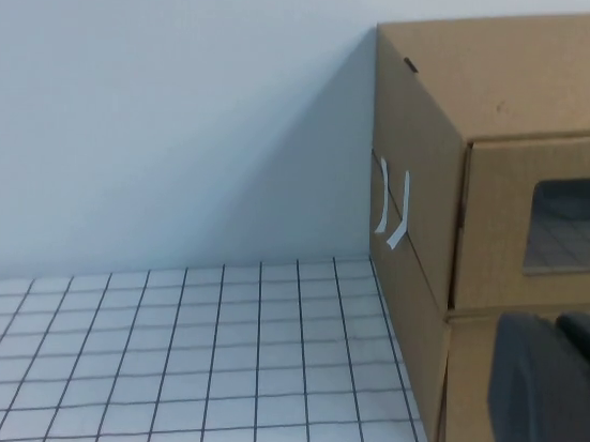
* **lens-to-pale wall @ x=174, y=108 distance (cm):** 72
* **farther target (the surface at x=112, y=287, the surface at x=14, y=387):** surface at x=112, y=287
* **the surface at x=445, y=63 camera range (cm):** 55
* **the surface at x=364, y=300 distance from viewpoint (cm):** 76
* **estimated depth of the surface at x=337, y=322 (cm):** 73
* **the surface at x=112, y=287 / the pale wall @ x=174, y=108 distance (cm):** 24
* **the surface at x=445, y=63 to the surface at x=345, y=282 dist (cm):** 33
